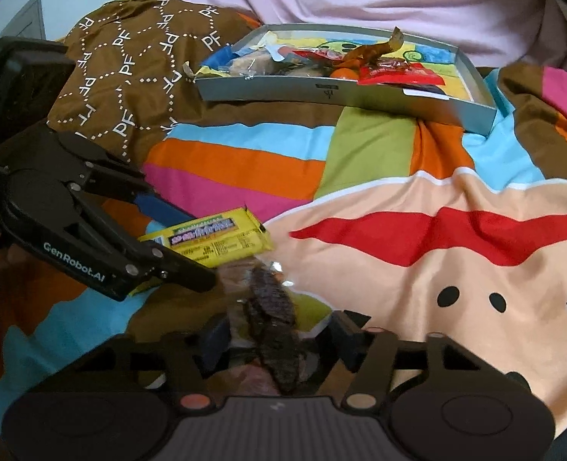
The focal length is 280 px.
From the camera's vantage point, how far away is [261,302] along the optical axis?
0.472 feet

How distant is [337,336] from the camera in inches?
4.42

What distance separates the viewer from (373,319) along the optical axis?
15.7 centimetres

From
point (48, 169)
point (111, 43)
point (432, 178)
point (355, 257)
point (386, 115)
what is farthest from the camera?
point (111, 43)

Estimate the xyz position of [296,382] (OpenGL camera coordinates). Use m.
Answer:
(0.006, -0.070, -0.117)

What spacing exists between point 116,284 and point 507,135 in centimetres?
35.9

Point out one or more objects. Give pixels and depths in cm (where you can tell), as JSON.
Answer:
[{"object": "brown blanket", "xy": [131, 63], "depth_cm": 31.2}, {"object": "soft bed cover", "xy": [429, 199], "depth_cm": 20.9}, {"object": "clear-wrapped dark snack", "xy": [272, 322]}, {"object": "tray", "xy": [352, 97], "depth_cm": 26.0}]

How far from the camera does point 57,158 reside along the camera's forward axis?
130mm

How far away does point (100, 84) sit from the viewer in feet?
0.994

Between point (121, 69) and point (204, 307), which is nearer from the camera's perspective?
point (204, 307)

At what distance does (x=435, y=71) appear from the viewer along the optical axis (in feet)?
1.073

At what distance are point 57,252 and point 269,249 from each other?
140 mm

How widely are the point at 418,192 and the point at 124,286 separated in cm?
21.5

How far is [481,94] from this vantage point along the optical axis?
0.246 m

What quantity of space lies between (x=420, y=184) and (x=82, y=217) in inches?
9.41

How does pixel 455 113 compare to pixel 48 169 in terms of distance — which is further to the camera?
pixel 455 113

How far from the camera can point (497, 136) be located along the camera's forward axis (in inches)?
8.74

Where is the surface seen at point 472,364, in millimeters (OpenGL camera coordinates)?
(54, -37, -60)
